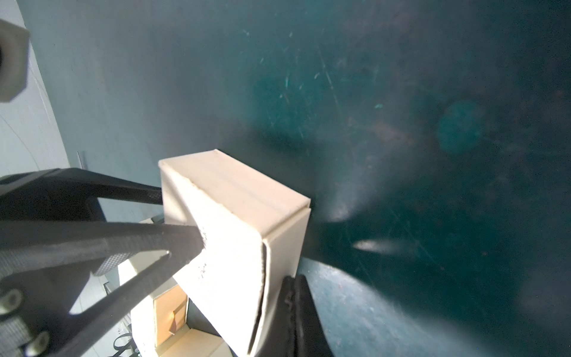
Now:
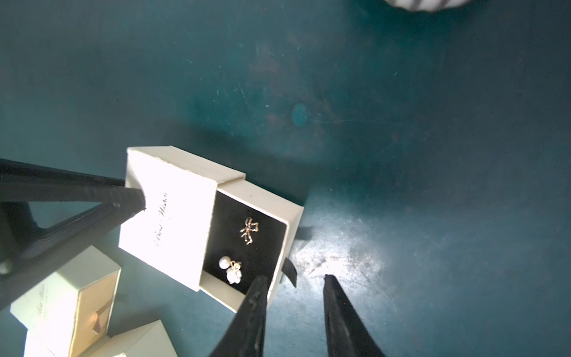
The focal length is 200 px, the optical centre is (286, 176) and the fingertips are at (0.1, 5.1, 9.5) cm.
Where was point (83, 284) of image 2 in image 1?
[156, 295]
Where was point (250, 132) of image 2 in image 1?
[339, 153]
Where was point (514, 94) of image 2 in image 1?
out of view
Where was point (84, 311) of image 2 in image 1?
[161, 314]
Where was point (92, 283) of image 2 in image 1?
[164, 293]
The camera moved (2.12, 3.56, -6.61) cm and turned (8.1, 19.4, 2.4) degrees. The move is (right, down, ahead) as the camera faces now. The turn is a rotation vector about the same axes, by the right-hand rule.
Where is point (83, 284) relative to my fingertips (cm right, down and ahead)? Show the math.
Same point in image 1: (156, 295)
Lens distortion: small
With the camera's turn undone = (156, 295) rotated by (-8.1, -19.4, -2.4) degrees = (3, 409)
Shift in y = 409 - 284 = 125 px
Pixels from centre = 409 - 176 = 233 px
Depth = (focal length · move down - pixels from centre · move ahead) / shift = (200 · 3.56 - 233 · (-6.61)) / 125 = (712 - (-1540.13)) / 125 = 2252.13 / 125 = 18.0 cm
Right of the camera ≈ -18.3 cm
Down from the camera ≈ 9.1 cm
From the fingertips = (right, down, depth) - fingertips = (-18.3, 9.1, 18.0) - (0.1, 5.1, 9.5) = (-18.4, 4.0, 8.5) cm
Between the fingers? no
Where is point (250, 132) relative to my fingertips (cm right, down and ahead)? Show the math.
Same point in image 1: (339, 153)
Lens distortion: small
With the camera's turn undone = (339, 153) rotated by (-8.1, -19.4, -2.4) degrees = (269, 181)
Shift in y = 181 - 132 = 49 px
Pixels from centre = 181 - 176 = 5 px
Depth = (focal length · move down - pixels from centre · move ahead) / shift = (200 · 3.56 - 5 · (-6.61)) / 49 = (712 - (-33.05)) / 49 = 745.05 / 49 = 15.2 cm
Right of the camera ≈ -2.7 cm
Down from the camera ≈ -3.1 cm
From the fingertips = (right, down, depth) - fingertips = (-2.7, -3.1, 15.2) - (0.1, 5.1, 9.5) = (-2.8, -8.2, 5.7) cm
Between the fingers? no
